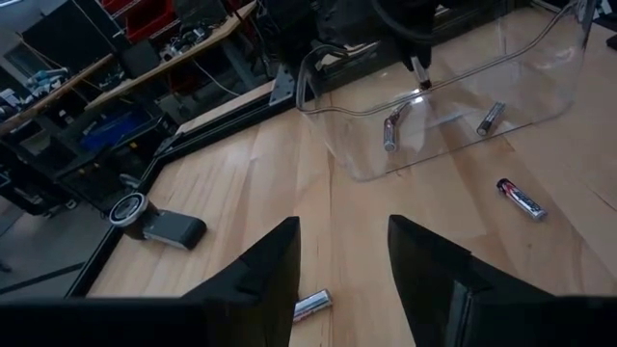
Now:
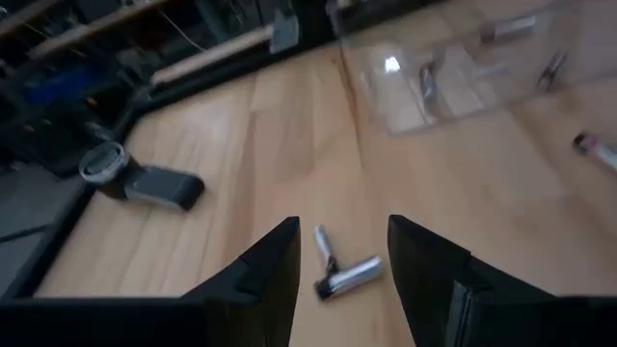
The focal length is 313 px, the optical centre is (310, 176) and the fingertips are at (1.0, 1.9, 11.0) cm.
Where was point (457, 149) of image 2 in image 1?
[406, 193]
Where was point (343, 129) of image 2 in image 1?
[320, 175]
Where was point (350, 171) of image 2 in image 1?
[321, 213]
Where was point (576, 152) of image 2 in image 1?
[499, 195]
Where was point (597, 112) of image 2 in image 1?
[521, 159]
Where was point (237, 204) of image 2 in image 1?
[230, 244]
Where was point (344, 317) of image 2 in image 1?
[301, 340]
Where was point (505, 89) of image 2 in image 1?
[452, 138]
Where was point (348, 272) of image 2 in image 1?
[303, 302]
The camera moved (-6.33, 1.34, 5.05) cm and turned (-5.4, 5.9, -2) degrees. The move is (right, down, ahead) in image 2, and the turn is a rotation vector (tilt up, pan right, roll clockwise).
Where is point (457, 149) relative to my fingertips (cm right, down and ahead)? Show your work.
Same point in image 1: (406, 193)
Lens distortion: small
With the camera's turn undone = (406, 193) rotated by (5.4, -5.9, 2) degrees = (371, 166)
Shift in x = 371 - 457 = -86 px
Pixels from centre = 371 - 310 = 61 px
Depth = (focal length * move right - pixels from centre * move ahead) / shift = (313 * (-6.33) - 61 * 5.05) / (-86) = (-1981.29 - 308.05) / (-86) = -2289.34 / (-86) = 26.6 cm
Right of the camera = (x - centre x) * depth / focal length = (457 - 310) * 26.6 / 313 = 12.5 cm
Down from the camera = (y - centre y) * depth / focal length = (149 - 176) * 26.6 / 313 = -2.3 cm
From the fingertips = (right, down, depth) - fingertips = (12.5, -2.3, 26.6) - (1.0, 1.9, 11.0) = (11.5, -4.2, 15.6) cm
Would closing now pinch that exact spot? no
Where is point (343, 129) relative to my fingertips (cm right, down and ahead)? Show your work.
Same point in image 1: (320, 175)
Lens distortion: small
With the camera's turn undone = (320, 175) rotated by (5.4, -5.9, 2) degrees = (288, 145)
Shift in x = 288 - 343 = -55 px
Pixels from centre = 288 - 310 = -22 px
Depth = (focal length * move right - pixels from centre * move ahead) / shift = (313 * (-6.33) - (-22) * 5.05) / (-55) = (-1981.29 - (-111.1)) / (-55) = -1870.19 / (-55) = 34.0 cm
Right of the camera = (x - centre x) * depth / focal length = (343 - 310) * 34.0 / 313 = 3.6 cm
Down from the camera = (y - centre y) * depth / focal length = (129 - 176) * 34.0 / 313 = -5.1 cm
From the fingertips = (right, down, depth) - fingertips = (3.6, -5.1, 34.0) - (1.0, 1.9, 11.0) = (2.6, -7.0, 23.0) cm
Would closing now pinch that exact spot? no
